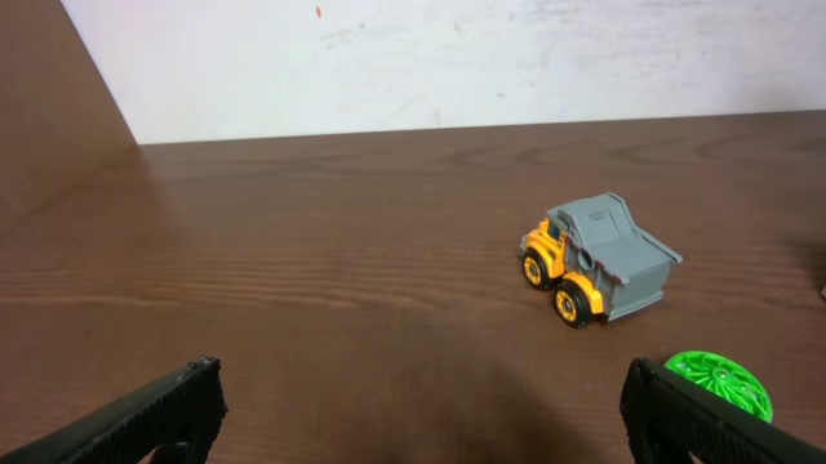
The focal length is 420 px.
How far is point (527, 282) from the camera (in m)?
0.34
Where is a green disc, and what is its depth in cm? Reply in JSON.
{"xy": [713, 371], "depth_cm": 23.3}
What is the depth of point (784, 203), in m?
0.39
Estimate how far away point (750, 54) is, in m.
0.50
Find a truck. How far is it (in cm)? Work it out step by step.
Position in the image: (595, 259)
Opposite edges: (546, 213), (642, 309)
Span in pixels = sqrt((642 - 546)^2 + (309 - 213)^2) = 136 px
True span: about 9.0 cm
Depth = focal length * true span / span in pixels = 420 * 9.0 / 136 = 27.8 cm
